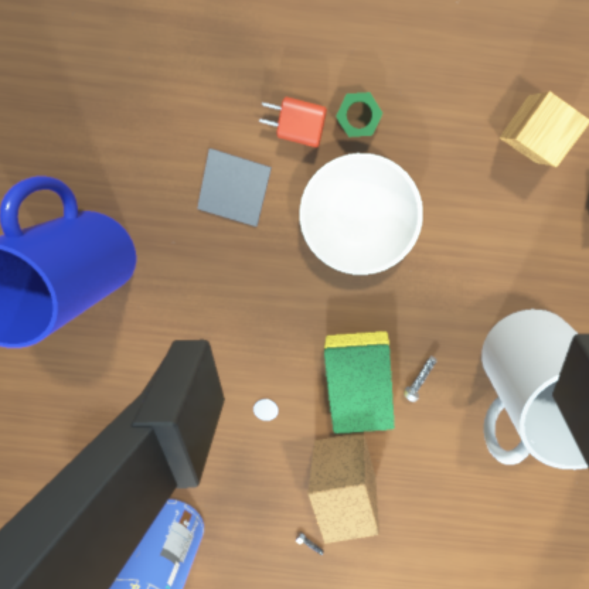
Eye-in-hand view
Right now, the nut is 25.8 cm from the gripper tips.
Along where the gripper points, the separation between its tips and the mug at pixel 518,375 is 14.5 cm.
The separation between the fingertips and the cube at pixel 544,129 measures 26.4 cm.
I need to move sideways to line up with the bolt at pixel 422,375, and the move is 6.0 cm right.
